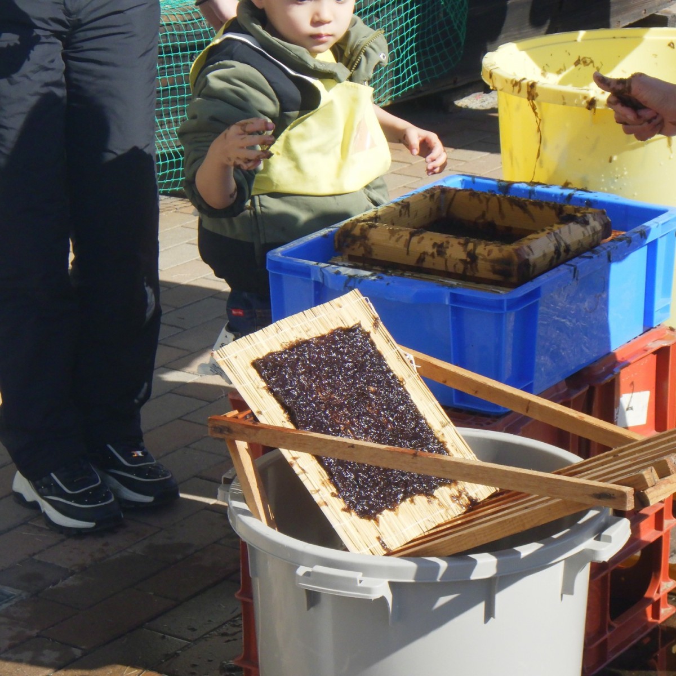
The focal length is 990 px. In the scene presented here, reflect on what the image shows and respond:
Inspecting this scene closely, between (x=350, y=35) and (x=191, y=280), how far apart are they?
7.46ft

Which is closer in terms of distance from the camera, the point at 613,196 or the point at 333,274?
the point at 333,274

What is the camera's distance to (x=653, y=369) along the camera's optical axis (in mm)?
2584

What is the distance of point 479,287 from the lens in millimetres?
2195

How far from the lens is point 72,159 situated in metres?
2.86

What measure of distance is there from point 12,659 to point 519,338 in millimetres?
1457

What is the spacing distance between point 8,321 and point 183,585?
0.90 metres

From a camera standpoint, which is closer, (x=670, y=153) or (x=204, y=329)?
(x=670, y=153)

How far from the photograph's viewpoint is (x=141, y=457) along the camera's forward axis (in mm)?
3129

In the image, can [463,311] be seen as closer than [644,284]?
Yes

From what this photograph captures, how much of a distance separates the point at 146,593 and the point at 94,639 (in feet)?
0.73

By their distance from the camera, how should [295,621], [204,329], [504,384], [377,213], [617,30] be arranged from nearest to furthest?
[295,621]
[504,384]
[377,213]
[617,30]
[204,329]

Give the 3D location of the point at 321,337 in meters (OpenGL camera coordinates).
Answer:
(-0.03, 0.00, -2.00)

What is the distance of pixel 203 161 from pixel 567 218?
0.91 meters

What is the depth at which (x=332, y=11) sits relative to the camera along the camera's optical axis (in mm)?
2547

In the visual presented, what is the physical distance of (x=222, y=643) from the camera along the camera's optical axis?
2.49 metres

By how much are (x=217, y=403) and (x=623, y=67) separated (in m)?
1.91

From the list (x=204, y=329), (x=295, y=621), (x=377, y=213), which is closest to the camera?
(x=295, y=621)

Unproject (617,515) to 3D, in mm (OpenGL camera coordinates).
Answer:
(697, -441, -2463)

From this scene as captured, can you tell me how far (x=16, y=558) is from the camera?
9.35 feet

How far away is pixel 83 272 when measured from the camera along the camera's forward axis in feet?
9.78

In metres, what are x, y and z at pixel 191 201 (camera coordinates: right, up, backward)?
(-0.38, 0.35, -2.57)

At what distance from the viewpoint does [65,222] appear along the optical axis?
111 inches
